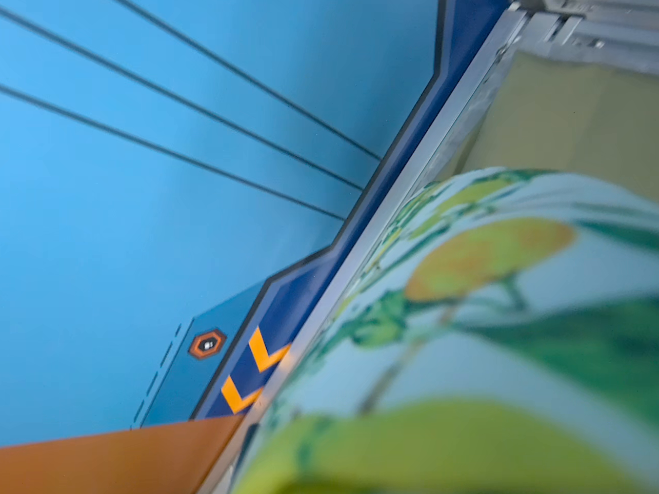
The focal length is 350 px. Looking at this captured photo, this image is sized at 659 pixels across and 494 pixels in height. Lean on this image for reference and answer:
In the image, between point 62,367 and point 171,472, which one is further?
point 171,472

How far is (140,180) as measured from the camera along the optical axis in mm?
248

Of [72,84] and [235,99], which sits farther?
[235,99]

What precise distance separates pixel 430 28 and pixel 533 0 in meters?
0.101

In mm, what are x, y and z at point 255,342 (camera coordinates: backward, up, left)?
(-438, -115, 99)

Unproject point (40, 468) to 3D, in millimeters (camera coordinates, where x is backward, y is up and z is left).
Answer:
(-340, -231, 323)

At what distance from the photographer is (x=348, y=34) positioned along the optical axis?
0.946ft

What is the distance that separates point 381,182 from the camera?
1.344ft

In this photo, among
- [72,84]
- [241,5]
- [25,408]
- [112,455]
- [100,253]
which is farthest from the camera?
[112,455]

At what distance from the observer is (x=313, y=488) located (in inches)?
2.42

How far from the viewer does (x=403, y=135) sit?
38.8cm

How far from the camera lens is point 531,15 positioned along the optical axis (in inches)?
13.91

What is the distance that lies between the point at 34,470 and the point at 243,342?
0.858 ft

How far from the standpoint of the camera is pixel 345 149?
35.1 centimetres

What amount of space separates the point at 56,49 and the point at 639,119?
1.184 ft

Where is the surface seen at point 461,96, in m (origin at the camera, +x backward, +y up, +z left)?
(-0.367, 0.140, -0.127)

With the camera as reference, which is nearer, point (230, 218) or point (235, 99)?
point (235, 99)

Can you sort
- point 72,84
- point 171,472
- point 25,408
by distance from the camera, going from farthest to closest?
1. point 171,472
2. point 25,408
3. point 72,84

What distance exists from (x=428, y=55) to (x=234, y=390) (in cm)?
44.2

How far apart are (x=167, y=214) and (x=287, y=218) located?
12.3cm

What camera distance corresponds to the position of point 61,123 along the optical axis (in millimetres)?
200

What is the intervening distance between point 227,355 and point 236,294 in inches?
3.77

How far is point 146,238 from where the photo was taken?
0.275m
